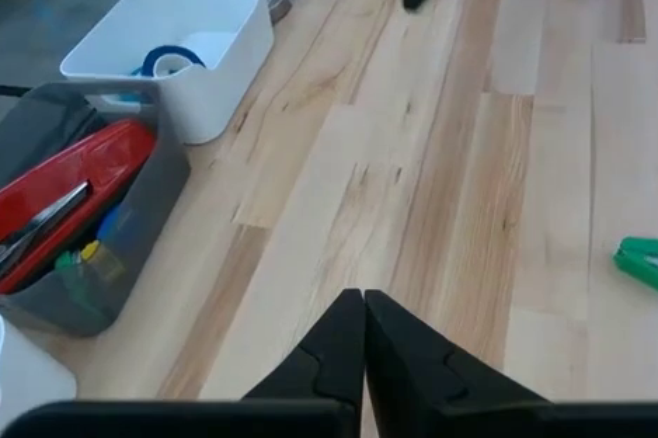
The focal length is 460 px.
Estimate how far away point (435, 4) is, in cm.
49.3
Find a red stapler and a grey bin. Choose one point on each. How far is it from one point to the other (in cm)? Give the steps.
Red stapler: at (9, 236), depth ~ 33.5 cm
Grey bin: at (72, 302), depth ~ 28.9 cm
Gap across the image ~ 8.4 cm
Depth gap = 33.5 - 28.9 = 4.6 cm
Total distance = sqrt(gap across the image**2 + depth gap**2) = sqrt(8.4**2 + 4.6**2) = 9.6 cm
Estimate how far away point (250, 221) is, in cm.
36.3
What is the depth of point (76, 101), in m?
0.40
